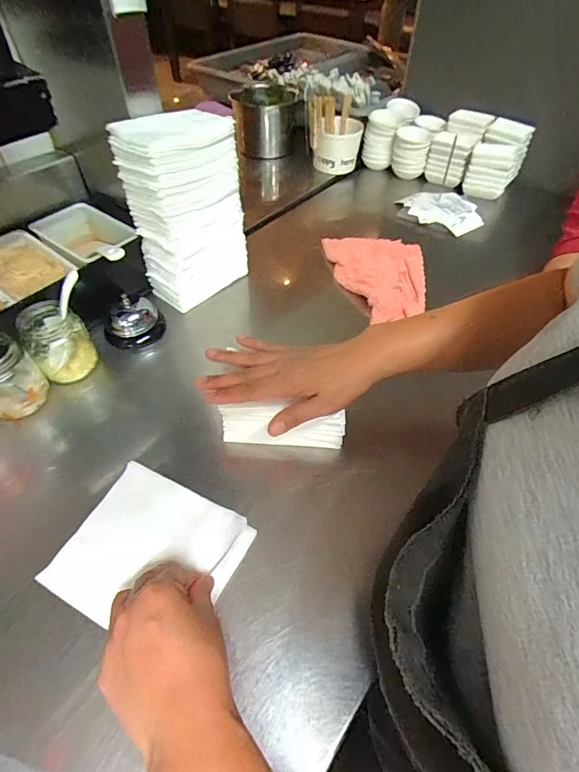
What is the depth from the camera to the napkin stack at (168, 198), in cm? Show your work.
Edge pixels: (148, 115), (187, 313)
True span across the view ≈ 27.3 cm
Span in pixels = √((187 - 148)² + (313 - 115)²) = 202 px
Focal length ≈ 410 px
Distance from the camera = focal length · true span / span in pixels = 410 · 27.3 / 202 = 55.4 cm
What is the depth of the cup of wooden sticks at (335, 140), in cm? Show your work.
Edge pixels: (333, 96), (333, 176)
True span across the view ≈ 17.2 cm
Span in pixels = 176 - 96 = 80 px
Distance from the camera = focal length · true span / span in pixels = 410 · 17.2 / 80 = 88.2 cm
